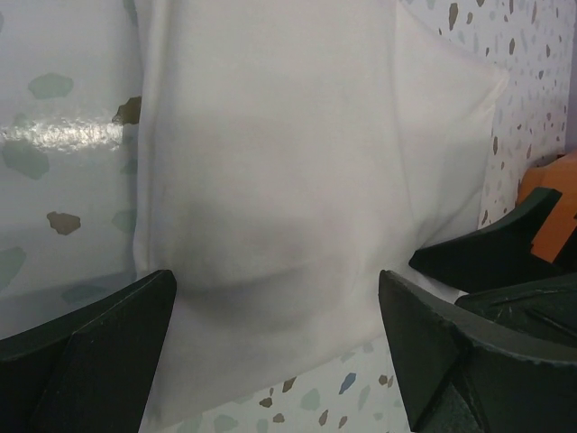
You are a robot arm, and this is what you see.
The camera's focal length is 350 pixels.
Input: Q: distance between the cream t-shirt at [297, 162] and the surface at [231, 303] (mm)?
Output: roughly 79 millimeters
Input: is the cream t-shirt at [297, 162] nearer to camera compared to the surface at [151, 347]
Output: no
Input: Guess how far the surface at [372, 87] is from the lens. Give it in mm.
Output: roughly 212 millimeters
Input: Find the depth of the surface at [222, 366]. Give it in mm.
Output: roughly 178 millimeters
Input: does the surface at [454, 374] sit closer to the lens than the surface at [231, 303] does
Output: yes
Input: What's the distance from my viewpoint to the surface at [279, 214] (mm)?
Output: roughly 179 millimeters
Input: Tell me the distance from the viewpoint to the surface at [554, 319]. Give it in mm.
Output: roughly 175 millimeters
